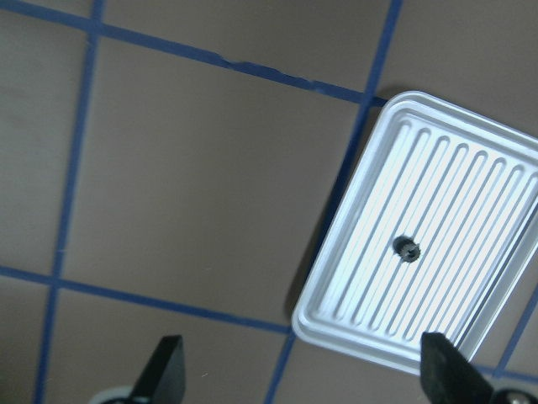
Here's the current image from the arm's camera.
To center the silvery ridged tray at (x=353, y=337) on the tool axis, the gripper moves 7.2 centimeters right and 10.6 centimeters down.
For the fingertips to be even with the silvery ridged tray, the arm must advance 22.8 centimeters.
